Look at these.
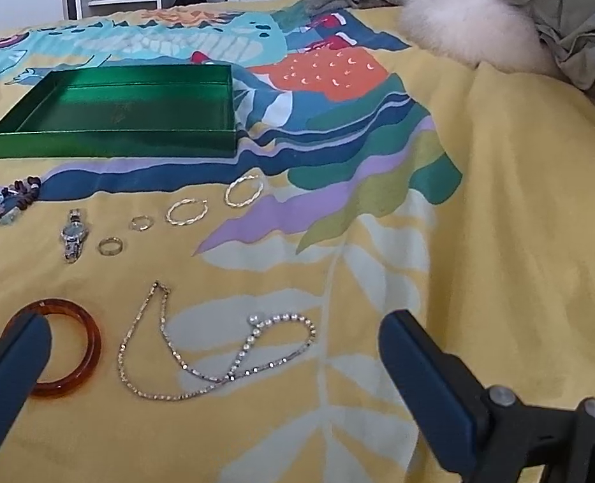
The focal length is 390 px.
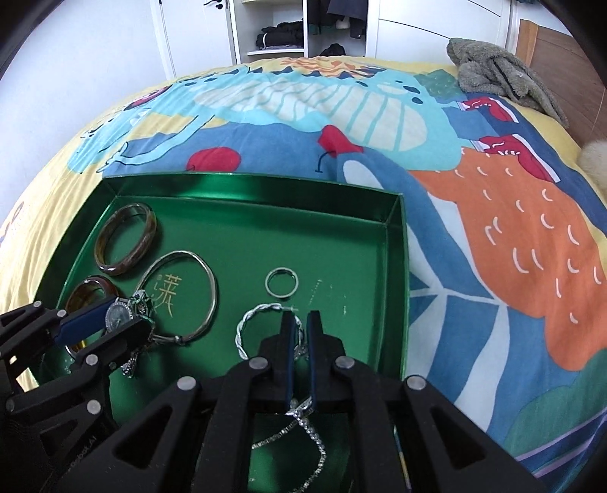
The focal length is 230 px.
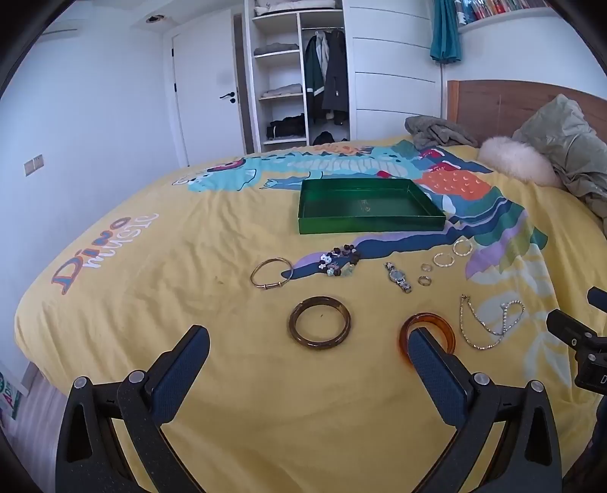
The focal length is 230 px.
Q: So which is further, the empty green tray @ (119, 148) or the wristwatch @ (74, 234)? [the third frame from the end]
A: the empty green tray
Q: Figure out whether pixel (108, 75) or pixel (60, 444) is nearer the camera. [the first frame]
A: It's pixel (60, 444).
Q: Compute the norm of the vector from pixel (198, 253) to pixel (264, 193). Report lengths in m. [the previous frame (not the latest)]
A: Estimated: 0.066 m.
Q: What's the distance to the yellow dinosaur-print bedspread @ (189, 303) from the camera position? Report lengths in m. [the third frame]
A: 0.311 m or so.
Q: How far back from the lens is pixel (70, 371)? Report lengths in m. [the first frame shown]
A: Close to 0.217 m.
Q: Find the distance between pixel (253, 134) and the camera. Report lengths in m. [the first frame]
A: That's 0.444 m.
